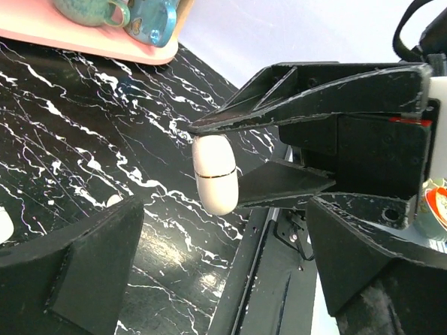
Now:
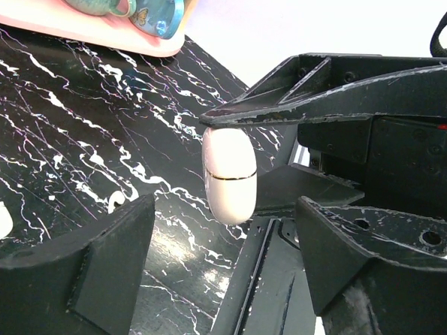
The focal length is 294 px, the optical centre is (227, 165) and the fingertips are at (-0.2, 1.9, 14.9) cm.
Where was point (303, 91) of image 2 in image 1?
[274, 97]
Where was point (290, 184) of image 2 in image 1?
[272, 177]
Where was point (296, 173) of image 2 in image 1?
[279, 168]
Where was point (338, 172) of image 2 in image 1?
[314, 164]
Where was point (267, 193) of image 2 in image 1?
[252, 187]
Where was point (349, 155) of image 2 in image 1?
[323, 148]
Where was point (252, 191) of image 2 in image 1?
[235, 185]
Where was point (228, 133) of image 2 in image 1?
[213, 139]
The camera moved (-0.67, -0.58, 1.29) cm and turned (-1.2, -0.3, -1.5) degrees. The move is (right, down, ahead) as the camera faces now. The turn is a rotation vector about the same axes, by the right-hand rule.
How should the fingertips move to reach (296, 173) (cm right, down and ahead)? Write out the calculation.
Same point in image 1: (279, 168)
Lens distortion: small
With the camera's turn undone = (279, 168) rotated by (1.2, 0.3, 1.5) degrees = (281, 163)
Parallax in x = 281 − 296 = -15 px
Pixels from centre = 281 − 227 = 54 px
Depth = (focal length × move right − pixels from centre × move ahead) ÷ parallax = (294 × (-0.67) − 54 × 1.29) ÷ (-15) = (-196.98 − 69.66) ÷ (-15) = -266.64 ÷ (-15) = 17.8 cm
Right of the camera = (x − centre x) × depth ÷ focal length = (296 − 227) × 17.8 ÷ 294 = 4.2 cm
Down from the camera = (y − centre y) × depth ÷ focal length = (173 − 165) × 17.8 ÷ 294 = 0.5 cm
Offset = (right, down, depth) − fingertips = (4.2, 0.5, 17.8) − (-0.2, 1.9, 14.9) = (4.4, -1.4, 2.9) cm
Would closing now pinch that exact spot? no
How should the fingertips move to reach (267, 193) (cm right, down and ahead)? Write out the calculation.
Same point in image 1: (252, 187)
Lens distortion: small
With the camera's turn undone = (252, 187) rotated by (1.2, 0.3, 1.5) degrees = (253, 181)
Parallax in x = 253 − 267 = -14 px
Pixels from centre = 253 − 227 = 26 px
Depth = (focal length × move right − pixels from centre × move ahead) ÷ parallax = (294 × (-0.67) − 26 × 1.29) ÷ (-14) = (-196.98 − 33.54) ÷ (-14) = -230.52 ÷ (-14) = 16.5 cm
Right of the camera = (x − centre x) × depth ÷ focal length = (267 − 227) × 16.5 ÷ 294 = 2.2 cm
Down from the camera = (y − centre y) × depth ÷ focal length = (193 − 165) × 16.5 ÷ 294 = 1.6 cm
Offset = (right, down, depth) − fingertips = (2.2, 1.6, 16.5) − (-0.2, 1.9, 14.9) = (2.4, -0.3, 1.6) cm
Would closing now pinch that exact spot? maybe
